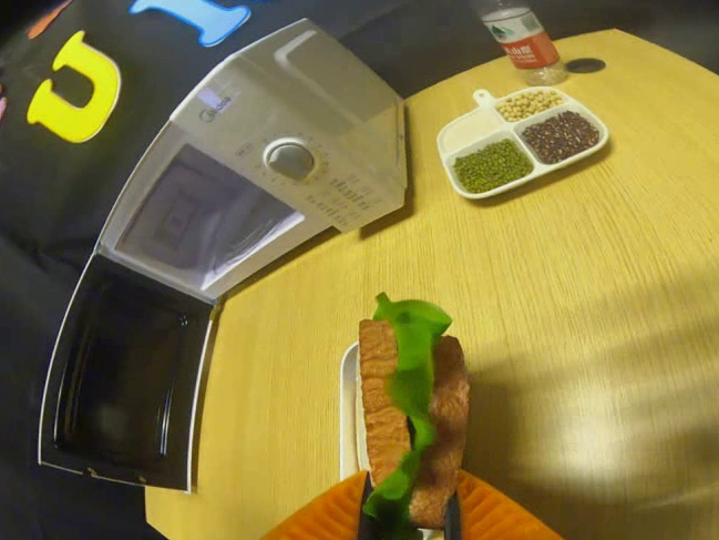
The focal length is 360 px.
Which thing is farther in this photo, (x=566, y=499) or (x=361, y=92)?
(x=361, y=92)

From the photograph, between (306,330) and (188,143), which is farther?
(306,330)

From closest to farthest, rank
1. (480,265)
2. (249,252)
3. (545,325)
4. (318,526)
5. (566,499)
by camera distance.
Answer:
(318,526) < (566,499) < (545,325) < (480,265) < (249,252)

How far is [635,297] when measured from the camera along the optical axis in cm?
17.6

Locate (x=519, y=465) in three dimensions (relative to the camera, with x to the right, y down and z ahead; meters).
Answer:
(0.097, 0.134, 0.171)

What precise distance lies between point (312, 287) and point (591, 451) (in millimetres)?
344

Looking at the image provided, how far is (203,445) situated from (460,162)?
545 mm

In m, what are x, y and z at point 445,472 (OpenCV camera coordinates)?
(0.029, 0.081, 0.104)

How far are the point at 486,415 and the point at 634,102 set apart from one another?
1.242ft

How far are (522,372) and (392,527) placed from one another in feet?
0.497

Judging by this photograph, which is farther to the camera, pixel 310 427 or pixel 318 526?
pixel 310 427

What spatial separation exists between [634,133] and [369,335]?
0.318m

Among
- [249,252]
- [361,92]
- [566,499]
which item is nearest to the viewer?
[566,499]

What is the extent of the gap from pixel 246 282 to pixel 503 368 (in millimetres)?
449

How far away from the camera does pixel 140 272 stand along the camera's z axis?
1.584 ft

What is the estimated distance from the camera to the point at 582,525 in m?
0.121

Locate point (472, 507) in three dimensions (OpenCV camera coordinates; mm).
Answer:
(36, 88, 88)

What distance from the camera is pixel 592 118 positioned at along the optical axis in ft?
0.827

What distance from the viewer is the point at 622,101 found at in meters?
0.258

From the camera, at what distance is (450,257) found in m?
0.300

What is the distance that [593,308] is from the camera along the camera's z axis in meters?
0.194

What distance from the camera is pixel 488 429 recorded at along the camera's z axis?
7.82 inches

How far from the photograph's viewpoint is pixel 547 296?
0.724 feet
